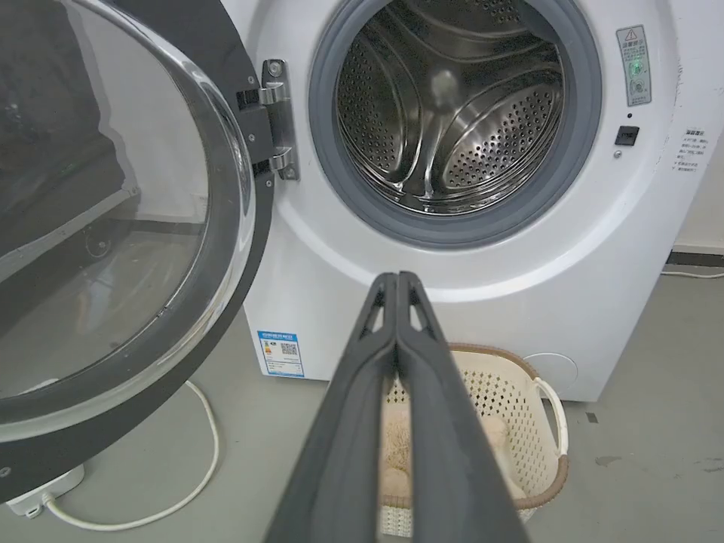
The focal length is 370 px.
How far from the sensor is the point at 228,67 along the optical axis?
1.189 ft

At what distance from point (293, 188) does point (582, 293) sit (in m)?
0.429

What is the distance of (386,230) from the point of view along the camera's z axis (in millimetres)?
523

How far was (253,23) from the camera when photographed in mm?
400

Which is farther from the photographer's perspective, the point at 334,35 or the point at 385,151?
the point at 385,151

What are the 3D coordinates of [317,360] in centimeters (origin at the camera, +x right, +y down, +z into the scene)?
(-7.8, 15.8, 66.8)

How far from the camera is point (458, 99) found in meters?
0.689

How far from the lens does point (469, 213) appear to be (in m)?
0.509

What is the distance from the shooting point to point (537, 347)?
1.839ft

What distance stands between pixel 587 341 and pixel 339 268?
1.303 ft

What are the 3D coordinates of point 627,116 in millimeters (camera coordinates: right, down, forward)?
(299, -176, 376)

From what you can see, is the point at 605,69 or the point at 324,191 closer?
the point at 605,69

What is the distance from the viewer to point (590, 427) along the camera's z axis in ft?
2.003

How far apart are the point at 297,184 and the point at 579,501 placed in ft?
2.024

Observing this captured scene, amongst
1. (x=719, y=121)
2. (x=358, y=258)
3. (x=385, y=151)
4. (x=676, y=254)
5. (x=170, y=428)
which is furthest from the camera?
(x=676, y=254)

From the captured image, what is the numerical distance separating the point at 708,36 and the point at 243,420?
82.3cm

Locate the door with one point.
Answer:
(78, 227)

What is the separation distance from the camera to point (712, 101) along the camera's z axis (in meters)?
0.333
